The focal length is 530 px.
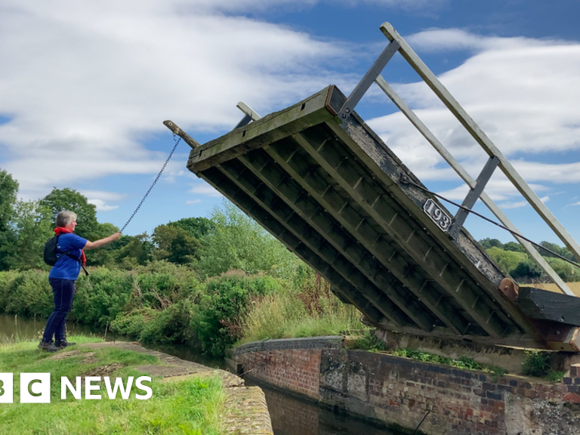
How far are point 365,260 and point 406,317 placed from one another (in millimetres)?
1548

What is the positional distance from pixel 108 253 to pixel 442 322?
41.0 metres

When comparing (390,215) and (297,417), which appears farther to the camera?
(297,417)

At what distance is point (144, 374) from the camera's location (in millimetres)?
6121

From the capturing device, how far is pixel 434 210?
5.28 m

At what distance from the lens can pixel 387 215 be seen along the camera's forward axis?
219 inches

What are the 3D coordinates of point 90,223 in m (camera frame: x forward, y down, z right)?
(47.86, 0.50, -17.60)

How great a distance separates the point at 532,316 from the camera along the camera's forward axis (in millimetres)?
5839

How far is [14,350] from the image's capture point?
835 centimetres

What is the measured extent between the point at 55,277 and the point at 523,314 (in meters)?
5.90

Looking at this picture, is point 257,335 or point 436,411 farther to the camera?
point 257,335

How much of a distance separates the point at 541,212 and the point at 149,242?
129 ft

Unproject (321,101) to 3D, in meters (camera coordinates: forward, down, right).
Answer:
(4.58, -1.00, 0.27)

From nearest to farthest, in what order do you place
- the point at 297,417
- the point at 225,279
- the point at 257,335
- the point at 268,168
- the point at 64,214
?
the point at 268,168, the point at 64,214, the point at 297,417, the point at 257,335, the point at 225,279

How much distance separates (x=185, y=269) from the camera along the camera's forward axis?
83.4 feet

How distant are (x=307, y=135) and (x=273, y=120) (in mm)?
368

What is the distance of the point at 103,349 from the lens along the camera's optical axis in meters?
7.96

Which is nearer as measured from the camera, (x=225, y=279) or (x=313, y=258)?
(x=313, y=258)

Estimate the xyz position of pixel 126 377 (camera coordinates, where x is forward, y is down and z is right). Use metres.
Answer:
(6.09, 1.81, -1.84)

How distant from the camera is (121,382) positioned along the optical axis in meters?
5.59

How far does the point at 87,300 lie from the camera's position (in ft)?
75.0

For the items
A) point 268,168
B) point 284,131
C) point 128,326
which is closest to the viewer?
point 284,131

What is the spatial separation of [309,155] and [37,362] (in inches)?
183
